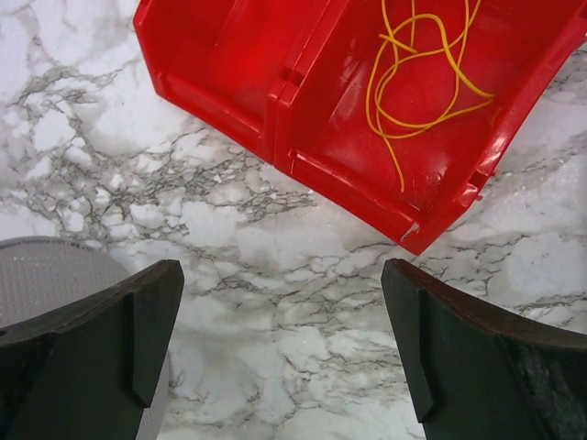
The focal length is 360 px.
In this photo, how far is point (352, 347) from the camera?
28.9 centimetres

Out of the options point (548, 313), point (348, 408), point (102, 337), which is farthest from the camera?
point (348, 408)

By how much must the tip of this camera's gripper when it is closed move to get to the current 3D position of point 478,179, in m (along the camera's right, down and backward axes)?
(0.100, -0.042, -0.034)

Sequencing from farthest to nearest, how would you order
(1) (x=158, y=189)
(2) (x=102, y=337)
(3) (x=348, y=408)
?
(1) (x=158, y=189)
(3) (x=348, y=408)
(2) (x=102, y=337)

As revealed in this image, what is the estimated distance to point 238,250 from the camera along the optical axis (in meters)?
0.315

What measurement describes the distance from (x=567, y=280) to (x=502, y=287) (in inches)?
1.57

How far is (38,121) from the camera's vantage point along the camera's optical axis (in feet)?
1.238

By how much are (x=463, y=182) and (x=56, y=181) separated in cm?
38.9

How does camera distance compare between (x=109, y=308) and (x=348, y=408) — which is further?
(x=348, y=408)

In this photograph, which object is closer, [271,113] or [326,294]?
[271,113]

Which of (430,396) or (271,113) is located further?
(271,113)

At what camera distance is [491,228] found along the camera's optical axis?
253 millimetres

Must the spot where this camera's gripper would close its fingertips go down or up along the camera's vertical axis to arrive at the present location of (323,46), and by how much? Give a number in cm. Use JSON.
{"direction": "up", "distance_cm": 11.8}

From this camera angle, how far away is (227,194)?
1.031ft

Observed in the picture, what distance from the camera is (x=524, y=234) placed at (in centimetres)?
24.7

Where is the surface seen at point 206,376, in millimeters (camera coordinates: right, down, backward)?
(-83, 144, -333)

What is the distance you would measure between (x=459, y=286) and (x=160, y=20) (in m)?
0.282

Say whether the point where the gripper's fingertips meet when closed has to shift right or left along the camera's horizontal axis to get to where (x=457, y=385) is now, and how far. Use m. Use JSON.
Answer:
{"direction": "right", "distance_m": 0.044}

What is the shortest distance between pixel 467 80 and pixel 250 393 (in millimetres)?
303

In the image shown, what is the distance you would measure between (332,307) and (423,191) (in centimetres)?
11.5

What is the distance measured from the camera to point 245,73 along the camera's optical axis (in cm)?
29.8

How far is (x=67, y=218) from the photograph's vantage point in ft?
1.224

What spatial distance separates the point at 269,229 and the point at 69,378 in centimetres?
23.2

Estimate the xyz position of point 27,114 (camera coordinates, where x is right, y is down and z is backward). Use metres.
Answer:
(-0.288, -0.116, -0.381)

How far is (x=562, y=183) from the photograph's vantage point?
238mm

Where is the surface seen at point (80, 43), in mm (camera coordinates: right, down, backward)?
(-215, -178, -354)

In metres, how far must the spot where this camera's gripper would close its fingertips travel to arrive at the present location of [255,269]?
0.165
